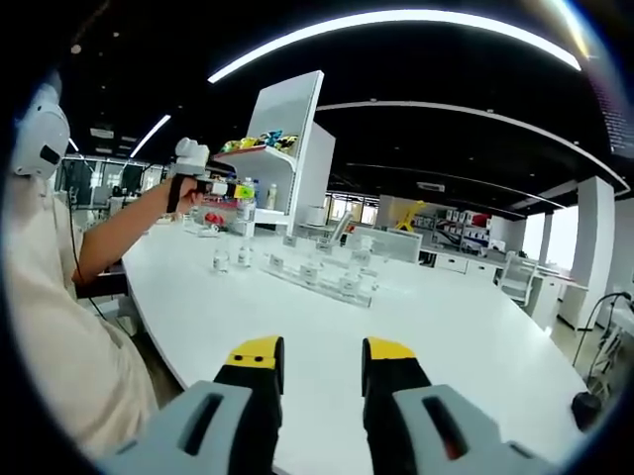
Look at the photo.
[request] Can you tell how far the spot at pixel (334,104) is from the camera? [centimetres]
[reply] Roughly 286.6 cm.
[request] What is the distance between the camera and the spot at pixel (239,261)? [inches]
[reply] Its depth is about 23.2 in.
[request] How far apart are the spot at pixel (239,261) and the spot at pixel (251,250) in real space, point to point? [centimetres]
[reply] roughly 5.0 cm
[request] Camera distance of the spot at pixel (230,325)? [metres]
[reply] I'd estimate 0.292 m.
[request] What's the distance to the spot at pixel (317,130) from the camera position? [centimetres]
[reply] It's about 338.5 cm away.
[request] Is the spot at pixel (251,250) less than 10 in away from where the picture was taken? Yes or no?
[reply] no
